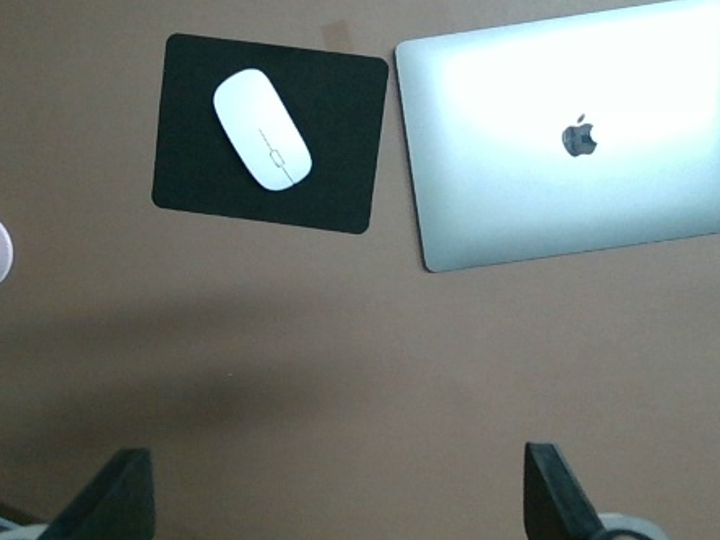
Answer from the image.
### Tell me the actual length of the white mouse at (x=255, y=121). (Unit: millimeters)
111 mm.

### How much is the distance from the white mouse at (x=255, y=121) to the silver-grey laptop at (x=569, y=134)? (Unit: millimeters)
280 mm.

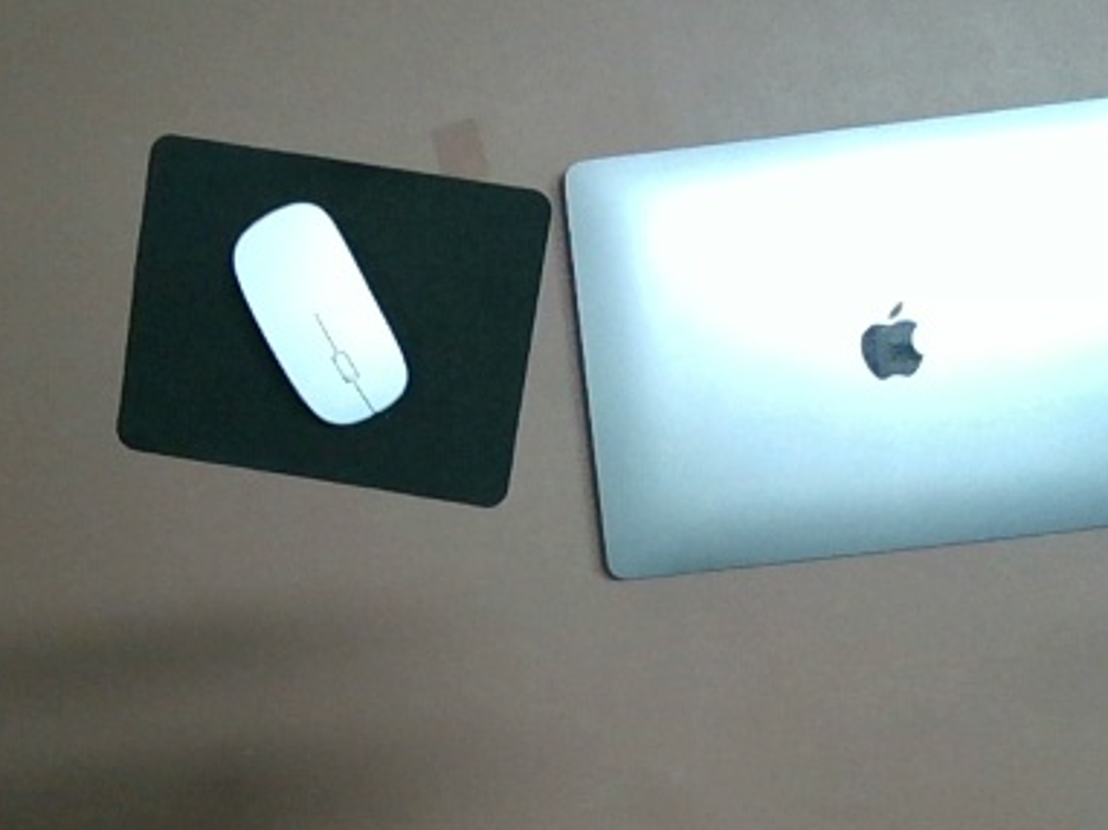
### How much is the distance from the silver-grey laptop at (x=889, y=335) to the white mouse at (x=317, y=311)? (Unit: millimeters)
282 mm.

